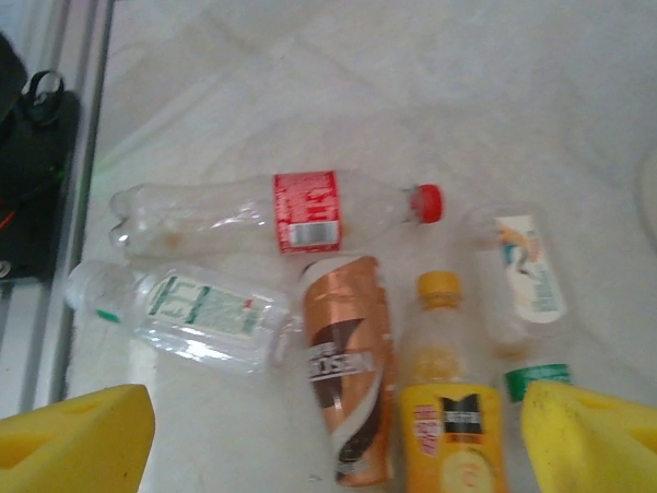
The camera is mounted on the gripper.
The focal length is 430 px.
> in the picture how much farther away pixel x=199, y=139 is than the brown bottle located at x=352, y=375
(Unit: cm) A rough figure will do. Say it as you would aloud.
fifteen centimetres
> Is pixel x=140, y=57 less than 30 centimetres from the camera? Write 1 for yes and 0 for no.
0
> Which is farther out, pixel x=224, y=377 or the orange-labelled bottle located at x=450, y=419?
pixel x=224, y=377
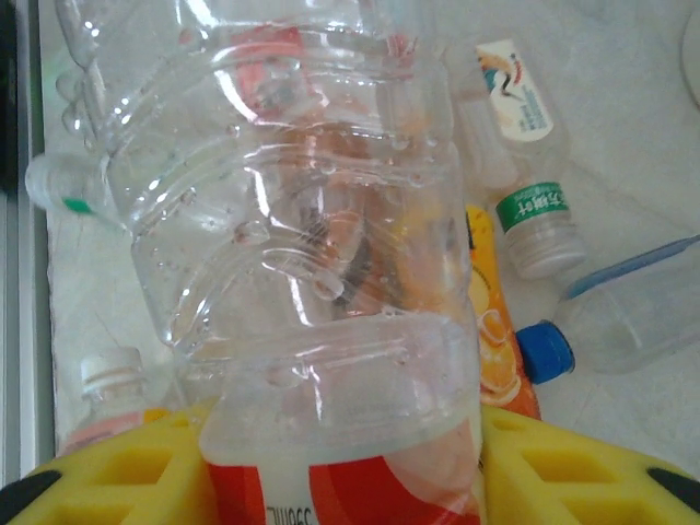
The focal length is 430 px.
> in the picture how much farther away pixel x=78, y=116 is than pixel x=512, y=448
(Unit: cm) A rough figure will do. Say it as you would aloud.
twenty-two centimetres
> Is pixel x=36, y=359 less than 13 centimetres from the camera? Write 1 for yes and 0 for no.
0
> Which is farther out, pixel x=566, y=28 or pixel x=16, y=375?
pixel x=566, y=28
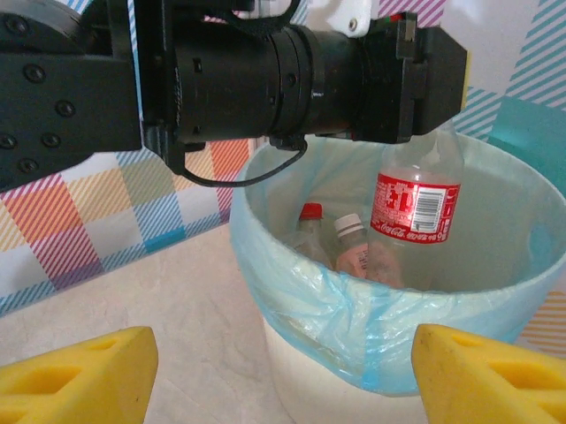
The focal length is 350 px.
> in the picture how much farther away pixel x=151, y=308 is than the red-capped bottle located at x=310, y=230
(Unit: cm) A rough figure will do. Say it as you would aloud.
seventeen centimetres
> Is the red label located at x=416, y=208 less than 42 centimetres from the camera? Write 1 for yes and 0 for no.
1
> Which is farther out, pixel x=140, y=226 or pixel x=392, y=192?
pixel x=140, y=226
